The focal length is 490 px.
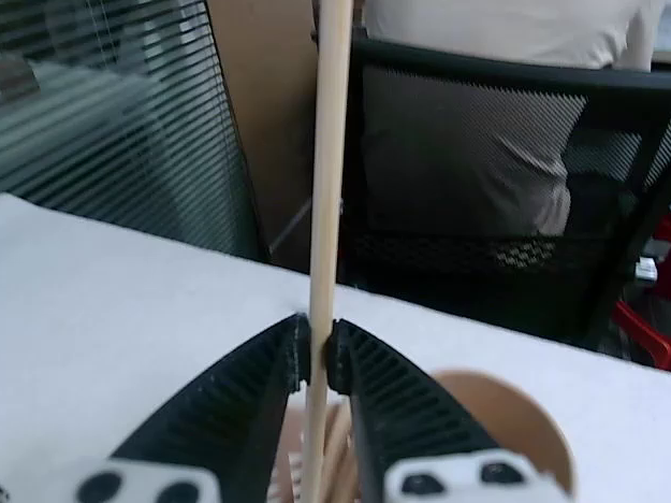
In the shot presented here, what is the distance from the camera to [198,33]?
1.04 meters

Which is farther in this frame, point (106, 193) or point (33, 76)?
point (106, 193)

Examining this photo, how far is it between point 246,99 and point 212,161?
175mm

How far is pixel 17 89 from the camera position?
752 millimetres

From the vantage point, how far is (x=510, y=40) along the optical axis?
644mm

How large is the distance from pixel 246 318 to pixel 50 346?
18.6 centimetres

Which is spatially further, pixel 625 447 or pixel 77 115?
pixel 77 115

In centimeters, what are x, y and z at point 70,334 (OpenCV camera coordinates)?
(-25.9, 8.1, 47.6)

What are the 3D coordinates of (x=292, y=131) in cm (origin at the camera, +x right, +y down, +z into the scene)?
(-12.4, -34.4, 139.3)

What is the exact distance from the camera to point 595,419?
0.41 meters

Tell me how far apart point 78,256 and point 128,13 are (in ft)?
1.81

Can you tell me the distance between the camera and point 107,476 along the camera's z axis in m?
0.07

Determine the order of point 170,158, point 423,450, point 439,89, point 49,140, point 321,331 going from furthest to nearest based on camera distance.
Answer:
1. point 170,158
2. point 49,140
3. point 439,89
4. point 321,331
5. point 423,450

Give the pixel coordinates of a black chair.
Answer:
[494, 206]

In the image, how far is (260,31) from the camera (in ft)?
3.76

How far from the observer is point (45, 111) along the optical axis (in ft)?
2.62

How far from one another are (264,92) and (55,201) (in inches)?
23.19

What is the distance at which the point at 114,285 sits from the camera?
530 millimetres
